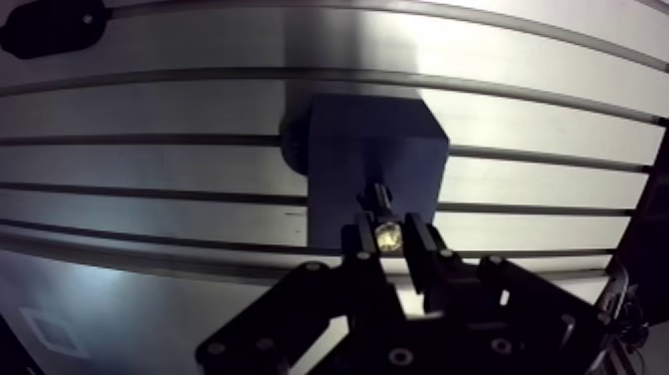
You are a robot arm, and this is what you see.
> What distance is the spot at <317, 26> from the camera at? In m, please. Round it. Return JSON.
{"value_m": 0.23}
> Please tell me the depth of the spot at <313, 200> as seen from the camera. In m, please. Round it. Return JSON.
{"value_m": 0.21}
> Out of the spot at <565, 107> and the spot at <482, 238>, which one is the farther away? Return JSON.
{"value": "spot at <482, 238>"}
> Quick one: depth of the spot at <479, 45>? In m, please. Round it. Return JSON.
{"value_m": 0.23}
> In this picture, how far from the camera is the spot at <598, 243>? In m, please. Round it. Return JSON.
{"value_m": 0.31}
